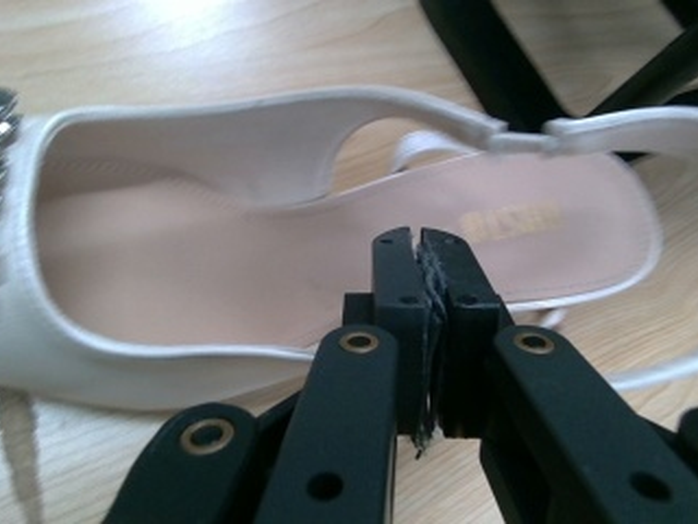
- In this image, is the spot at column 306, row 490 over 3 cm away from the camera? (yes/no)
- Yes.
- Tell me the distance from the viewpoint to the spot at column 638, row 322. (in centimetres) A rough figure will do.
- Depth: 21 cm.
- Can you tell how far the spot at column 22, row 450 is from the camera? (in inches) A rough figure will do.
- The spot at column 22, row 450 sits about 5 in away.
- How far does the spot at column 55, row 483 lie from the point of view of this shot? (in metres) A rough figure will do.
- The depth is 0.13 m.
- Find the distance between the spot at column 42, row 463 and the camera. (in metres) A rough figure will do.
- Maybe 0.13 m.
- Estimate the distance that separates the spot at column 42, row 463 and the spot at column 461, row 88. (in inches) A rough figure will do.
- That's roughly 9 in.
